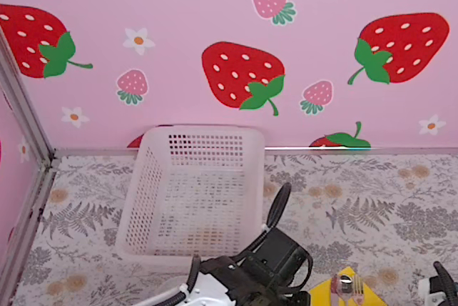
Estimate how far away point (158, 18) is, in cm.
102.5
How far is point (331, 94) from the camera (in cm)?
116.4
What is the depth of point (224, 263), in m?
0.649
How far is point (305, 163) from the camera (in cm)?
123.0
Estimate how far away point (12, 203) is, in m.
1.191
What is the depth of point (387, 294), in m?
1.000
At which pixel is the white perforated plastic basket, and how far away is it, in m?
(192, 189), 1.170 m
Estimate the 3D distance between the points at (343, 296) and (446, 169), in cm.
43.9
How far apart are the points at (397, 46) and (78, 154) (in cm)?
76.2
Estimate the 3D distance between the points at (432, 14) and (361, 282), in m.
0.543
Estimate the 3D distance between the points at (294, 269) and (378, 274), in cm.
37.2
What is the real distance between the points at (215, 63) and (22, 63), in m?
0.402
